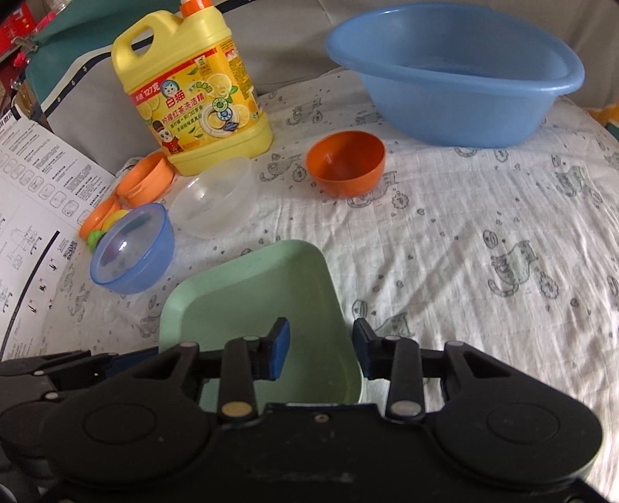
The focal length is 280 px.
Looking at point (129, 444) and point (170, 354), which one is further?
point (170, 354)

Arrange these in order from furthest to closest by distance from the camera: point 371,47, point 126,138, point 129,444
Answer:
point 126,138
point 371,47
point 129,444

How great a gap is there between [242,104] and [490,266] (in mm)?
284

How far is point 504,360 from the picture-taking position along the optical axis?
130mm

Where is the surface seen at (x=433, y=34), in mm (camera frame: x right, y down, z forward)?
(150, -293, 276)

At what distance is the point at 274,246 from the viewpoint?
193mm

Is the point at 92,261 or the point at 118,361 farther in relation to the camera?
the point at 92,261

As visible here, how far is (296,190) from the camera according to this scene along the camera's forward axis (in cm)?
26.2

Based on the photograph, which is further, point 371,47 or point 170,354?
point 371,47

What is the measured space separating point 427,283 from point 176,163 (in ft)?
1.115

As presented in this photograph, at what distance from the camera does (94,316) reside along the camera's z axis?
0.250 metres

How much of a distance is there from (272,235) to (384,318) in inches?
4.64

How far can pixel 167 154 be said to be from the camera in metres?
0.328

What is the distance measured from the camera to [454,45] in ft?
0.910

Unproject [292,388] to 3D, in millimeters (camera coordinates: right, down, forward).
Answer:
(-15, 72, 144)

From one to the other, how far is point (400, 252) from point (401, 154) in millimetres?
104

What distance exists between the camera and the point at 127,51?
22.3cm

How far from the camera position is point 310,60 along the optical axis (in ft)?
1.144

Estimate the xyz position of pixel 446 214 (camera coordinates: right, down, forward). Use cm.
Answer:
(9.4, -3.0, 20.0)

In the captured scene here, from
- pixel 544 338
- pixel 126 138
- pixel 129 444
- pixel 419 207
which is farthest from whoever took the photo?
pixel 126 138

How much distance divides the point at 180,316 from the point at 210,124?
0.217m

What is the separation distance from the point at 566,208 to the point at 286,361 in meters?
0.239

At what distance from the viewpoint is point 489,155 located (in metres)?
0.217
